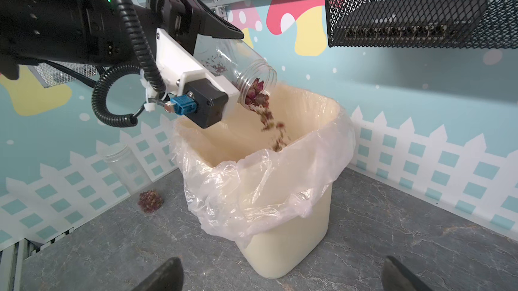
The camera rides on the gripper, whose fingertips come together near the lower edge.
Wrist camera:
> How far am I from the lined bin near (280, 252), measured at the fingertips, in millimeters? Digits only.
239
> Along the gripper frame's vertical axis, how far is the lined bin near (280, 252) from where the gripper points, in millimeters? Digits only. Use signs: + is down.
178
